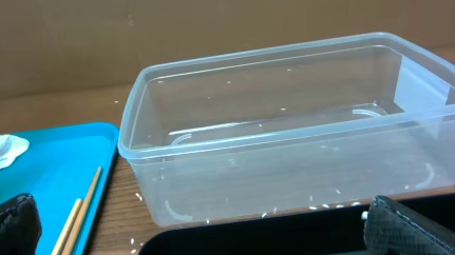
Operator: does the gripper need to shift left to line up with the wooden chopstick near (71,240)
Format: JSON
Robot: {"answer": true}
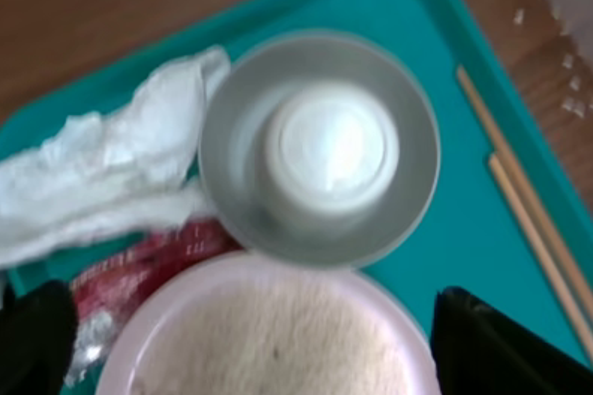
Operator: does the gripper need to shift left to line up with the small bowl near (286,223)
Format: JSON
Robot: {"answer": false}
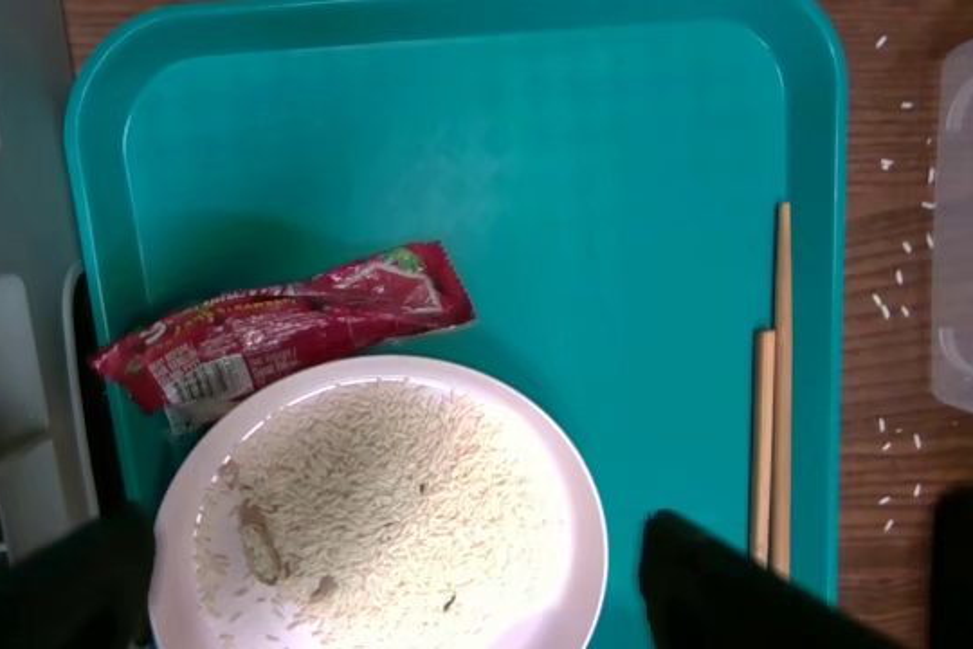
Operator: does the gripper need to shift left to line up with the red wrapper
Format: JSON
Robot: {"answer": true}
